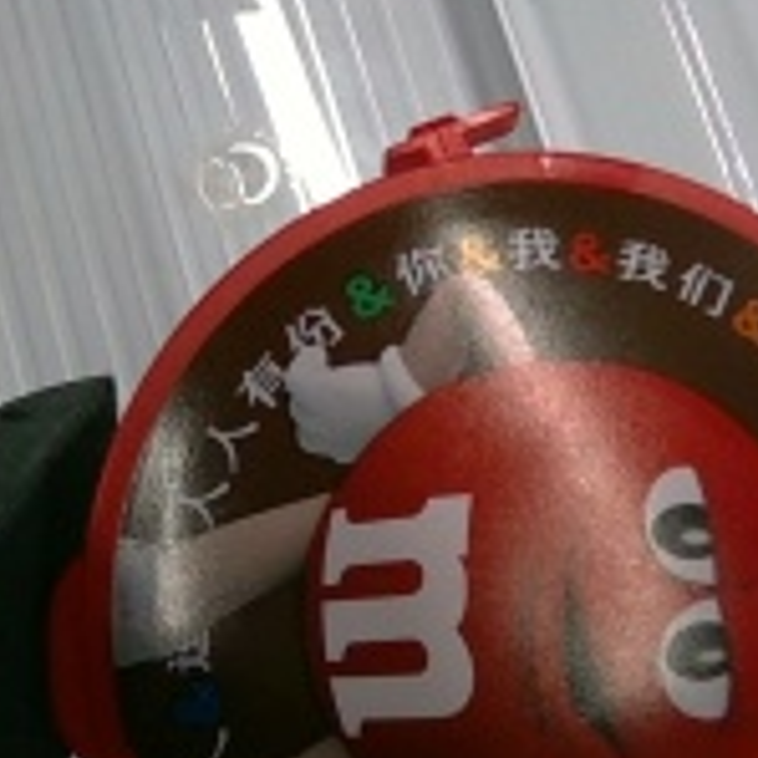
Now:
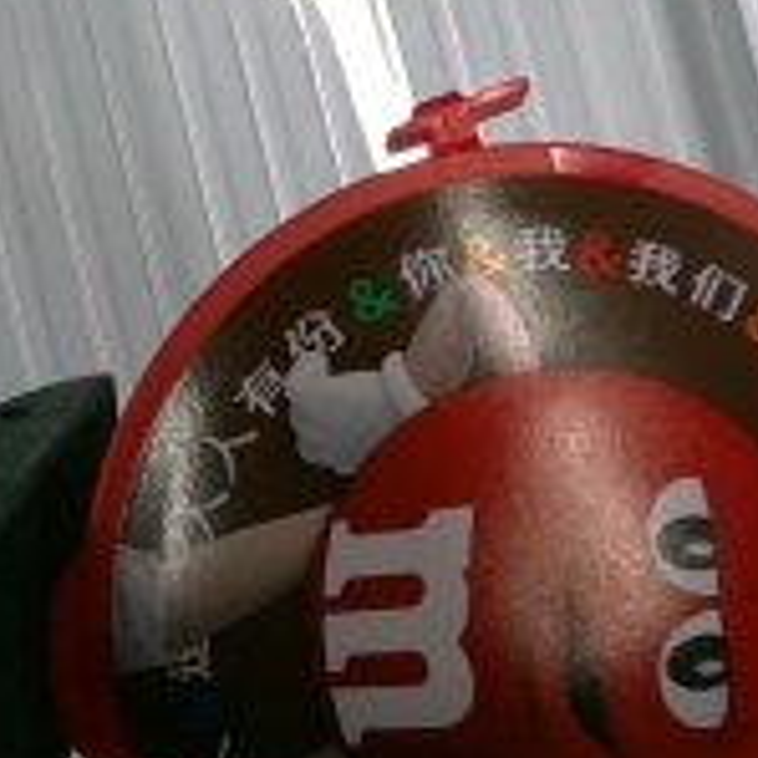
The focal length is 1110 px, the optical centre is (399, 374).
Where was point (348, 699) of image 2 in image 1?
moved
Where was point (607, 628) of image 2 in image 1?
moved
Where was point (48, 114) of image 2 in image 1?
[106, 311]
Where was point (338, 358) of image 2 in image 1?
moved
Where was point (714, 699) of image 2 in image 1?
moved
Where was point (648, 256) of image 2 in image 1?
moved
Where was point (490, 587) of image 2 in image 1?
moved
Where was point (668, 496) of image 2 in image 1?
moved
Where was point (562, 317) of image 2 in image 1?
moved
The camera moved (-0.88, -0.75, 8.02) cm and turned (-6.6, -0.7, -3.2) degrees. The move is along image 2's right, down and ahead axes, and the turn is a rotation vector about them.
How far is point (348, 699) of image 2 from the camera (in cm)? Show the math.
Same point in image 1: it moved, so can't triangulate
Estimated depth ~ 6.5 cm
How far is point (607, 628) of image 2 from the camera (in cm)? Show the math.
Same point in image 1: it moved, so can't triangulate
Estimated depth ~ 6.5 cm
